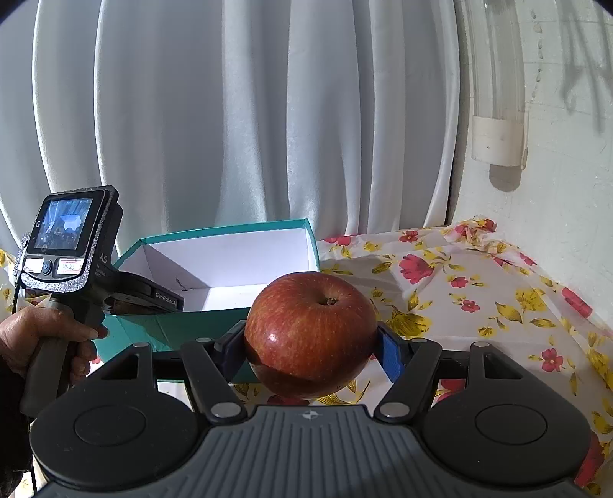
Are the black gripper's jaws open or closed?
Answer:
The gripper's jaws are open, with the fruit between them.
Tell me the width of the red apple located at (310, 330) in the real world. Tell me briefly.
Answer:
About 5.4 centimetres, judging by the image.
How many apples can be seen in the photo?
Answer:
There is one apple.
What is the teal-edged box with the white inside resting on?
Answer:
The box is resting on a flowered cloth.
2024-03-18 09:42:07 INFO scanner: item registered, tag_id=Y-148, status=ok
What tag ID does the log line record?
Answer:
The tag ID recorded is Y-148.
